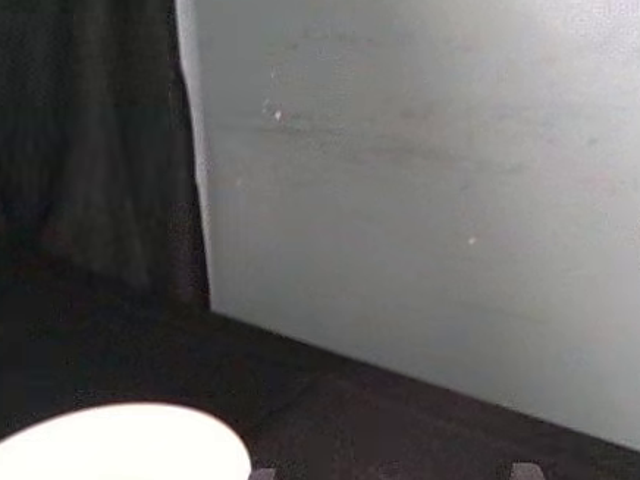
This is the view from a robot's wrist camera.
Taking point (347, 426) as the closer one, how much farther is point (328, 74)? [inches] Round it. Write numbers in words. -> fifteen inches
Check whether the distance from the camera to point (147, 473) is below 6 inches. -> no
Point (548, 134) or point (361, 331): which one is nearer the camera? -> point (548, 134)
